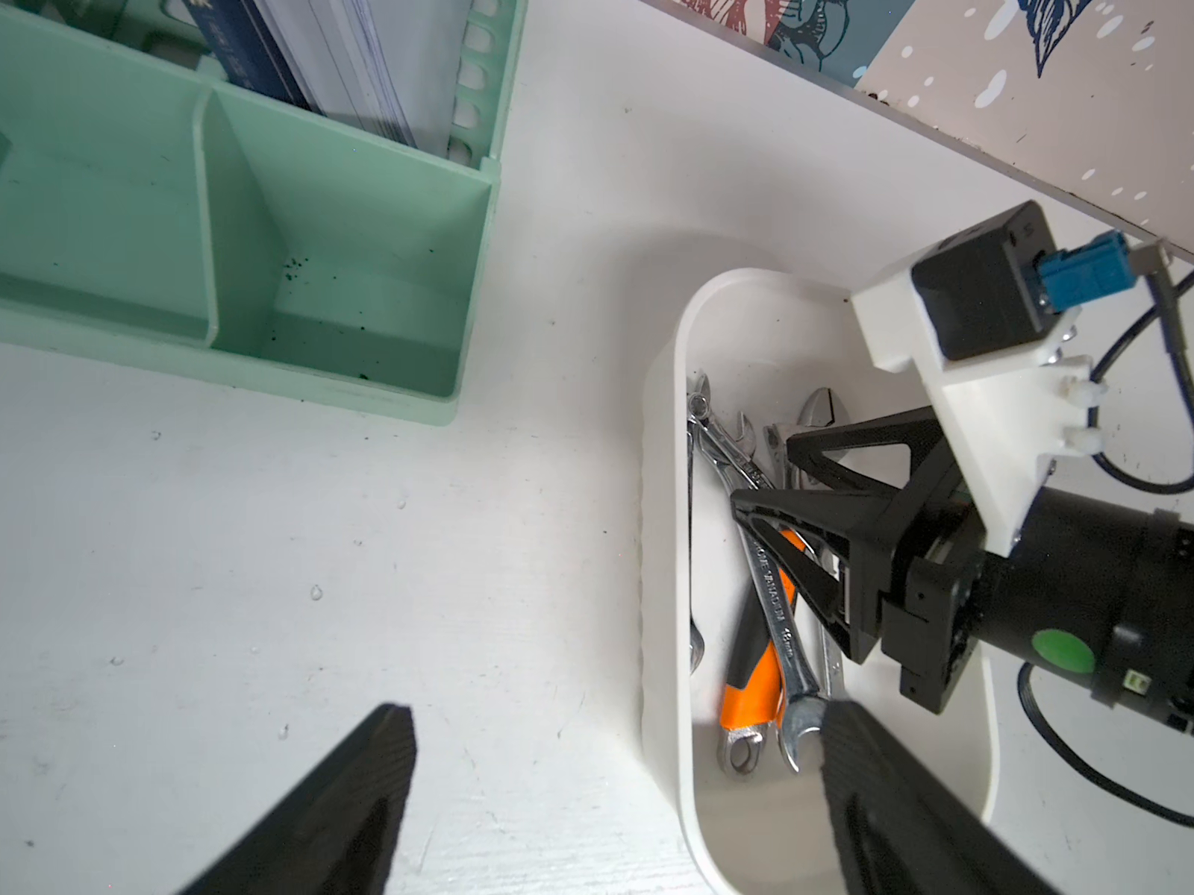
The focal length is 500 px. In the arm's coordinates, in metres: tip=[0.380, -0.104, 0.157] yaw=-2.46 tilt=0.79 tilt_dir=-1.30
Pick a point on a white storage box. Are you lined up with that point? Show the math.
White storage box: at (770, 333)
Going straight down, the gripper lands at: (499, 632)
Offset right in the picture ≈ 0.138 m
Offset up in the picture ≈ 0.147 m
Picture right, in the arm's axes = (cos(yaw), sin(yaw)) = (cos(-2.46), sin(-2.46)) = (-0.777, -0.630)
Picture up, in the arm's axes = (-sin(yaw), cos(yaw)) = (0.630, -0.777)
Move = offset right × picture right + offset up × picture up = 0.138 × (-0.777, -0.630) + 0.147 × (0.630, -0.777) = (-0.015, -0.201) m
Target = tip + move = (0.380, -0.104) + (-0.015, -0.201) = (0.365, -0.305) m
Length of the move = √((-0.015)² + (-0.201)²) = 0.202 m
Lined up (within 0.02 m)? 0.202 ≥ 0.02, so no
